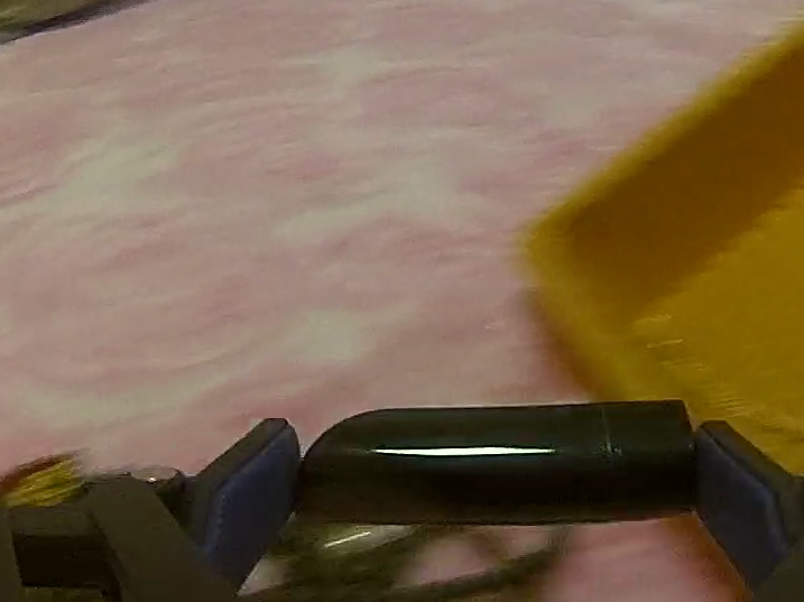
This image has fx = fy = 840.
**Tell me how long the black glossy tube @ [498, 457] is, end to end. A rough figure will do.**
65 mm

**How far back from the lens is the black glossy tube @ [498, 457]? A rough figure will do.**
128 mm

